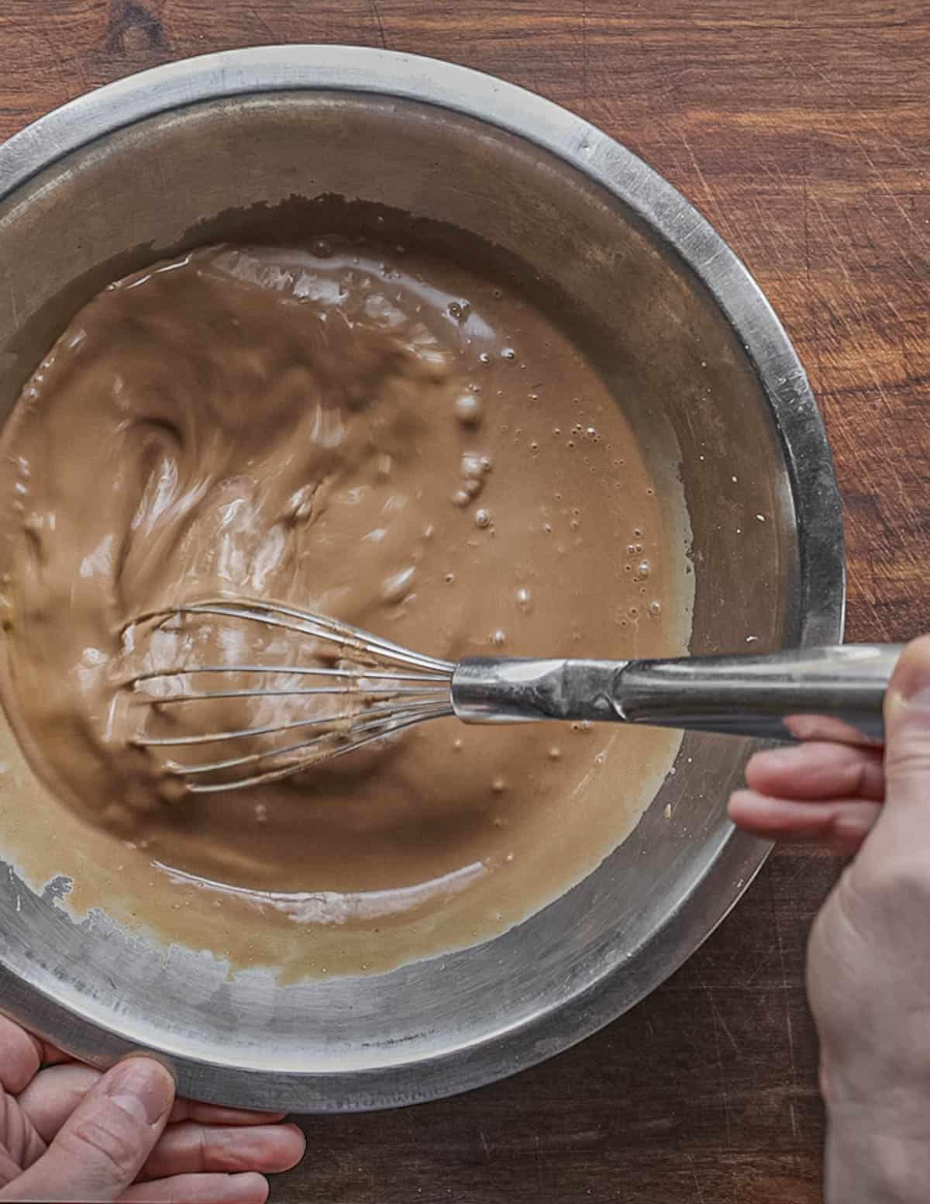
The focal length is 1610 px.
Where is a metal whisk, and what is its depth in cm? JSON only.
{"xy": [494, 695], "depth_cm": 47.7}
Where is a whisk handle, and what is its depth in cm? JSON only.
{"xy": [693, 691], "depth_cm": 44.6}
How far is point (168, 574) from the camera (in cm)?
58.4
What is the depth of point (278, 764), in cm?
57.3
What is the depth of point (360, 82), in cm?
52.5
